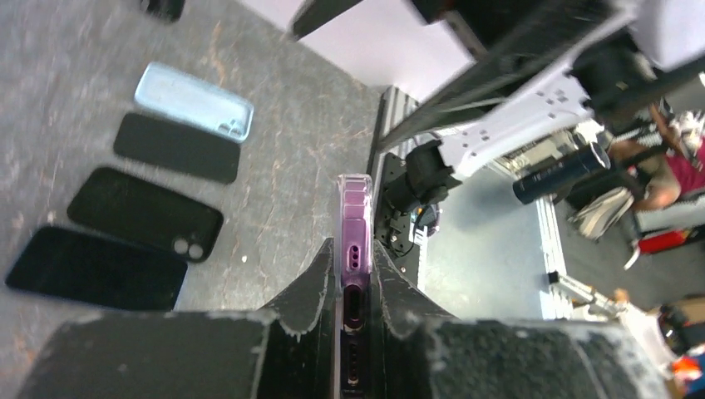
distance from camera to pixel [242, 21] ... 64.7 cm
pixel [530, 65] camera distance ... 16.4 cm
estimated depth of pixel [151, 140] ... 45.5 cm
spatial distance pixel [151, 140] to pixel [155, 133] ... 1.4 cm
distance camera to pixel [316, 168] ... 59.7 cm
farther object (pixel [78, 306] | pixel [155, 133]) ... pixel [155, 133]
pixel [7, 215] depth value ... 34.9 cm
